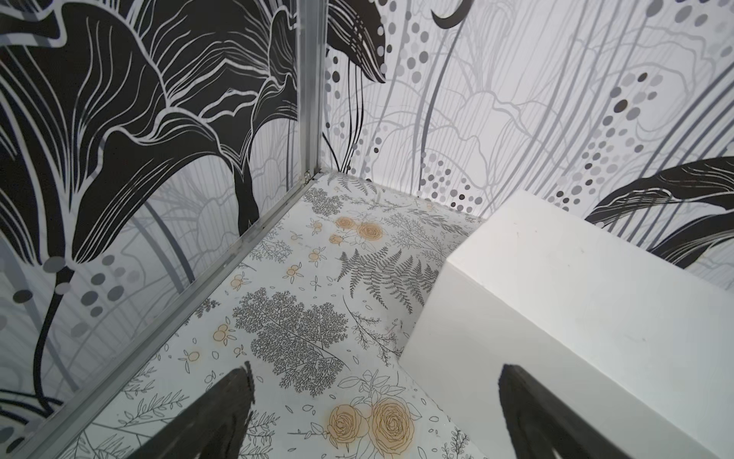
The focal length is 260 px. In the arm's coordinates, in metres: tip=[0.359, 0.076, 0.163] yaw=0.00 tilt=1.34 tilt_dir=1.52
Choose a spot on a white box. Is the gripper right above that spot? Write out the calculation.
White box: at (576, 298)
Spot straight below the gripper: below the picture
Gap right in the picture ≈ 0.133 m
Gap up in the picture ≈ 0.057 m
Picture right, in the arm's axes = (cos(yaw), sin(yaw)) = (cos(0.00), sin(0.00)) = (1.000, 0.000)
Picture up, in the arm's axes = (-sin(yaw), cos(yaw)) = (0.000, 1.000)
Move = gap right × picture right + gap up × picture up = 0.133 × (1.000, 0.000) + 0.057 × (0.000, 1.000) = (0.133, 0.057) m
Target = tip + move = (0.359, 0.076) + (0.133, 0.057) = (0.492, 0.133) m
Distance to move = √(0.133² + 0.057²) = 0.145 m
Lined up (within 0.02 m)? 0.145 ≥ 0.02, so no
